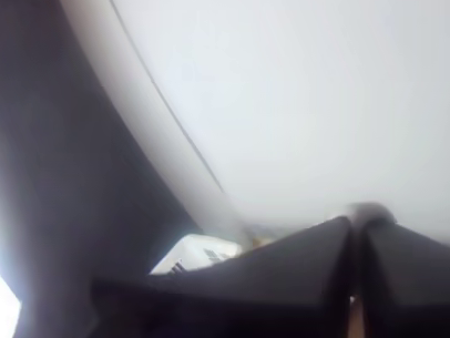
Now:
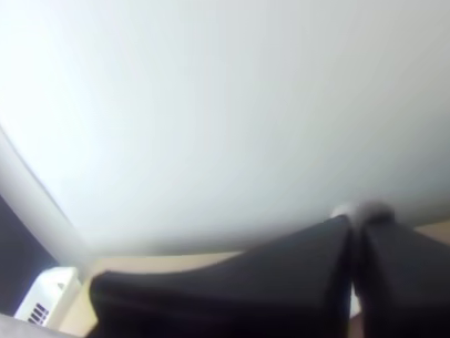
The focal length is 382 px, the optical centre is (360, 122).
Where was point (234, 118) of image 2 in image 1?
out of view
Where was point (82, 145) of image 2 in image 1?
[270, 142]
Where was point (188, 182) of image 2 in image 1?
[385, 198]
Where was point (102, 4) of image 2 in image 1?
[334, 34]
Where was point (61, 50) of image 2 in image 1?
[268, 58]
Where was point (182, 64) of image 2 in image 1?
[417, 109]
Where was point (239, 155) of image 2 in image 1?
[448, 190]
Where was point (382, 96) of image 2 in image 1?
out of view
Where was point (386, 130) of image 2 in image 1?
out of view
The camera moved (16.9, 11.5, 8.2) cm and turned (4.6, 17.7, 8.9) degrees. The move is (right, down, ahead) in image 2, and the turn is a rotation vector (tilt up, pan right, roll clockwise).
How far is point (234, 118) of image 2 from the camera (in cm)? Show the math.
Same point in image 1: out of view, so can't triangulate
Depth by eye ≈ 55.9 cm
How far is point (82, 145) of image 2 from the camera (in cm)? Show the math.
Same point in image 1: (270, 142)
Lens distortion: too large to triangulate
Depth by eye ≈ 68.5 cm
